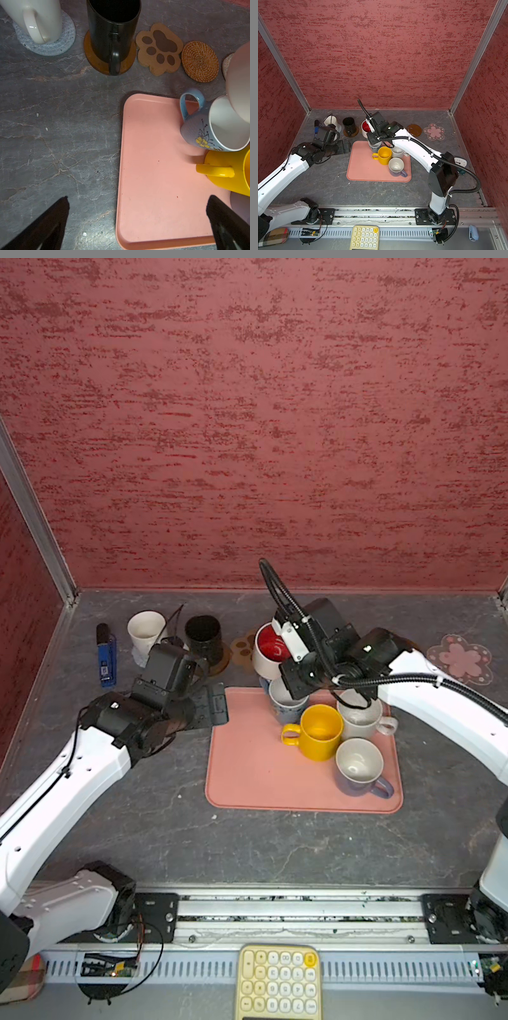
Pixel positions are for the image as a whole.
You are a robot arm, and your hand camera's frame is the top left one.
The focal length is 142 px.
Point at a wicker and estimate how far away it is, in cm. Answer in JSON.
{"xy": [200, 61], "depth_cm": 35.6}
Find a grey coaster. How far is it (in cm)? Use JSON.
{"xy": [51, 49], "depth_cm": 27.2}
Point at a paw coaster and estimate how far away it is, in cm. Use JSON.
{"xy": [160, 48], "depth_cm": 33.1}
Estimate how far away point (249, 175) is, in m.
0.27
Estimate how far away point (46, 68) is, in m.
0.27
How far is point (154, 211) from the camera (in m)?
0.27
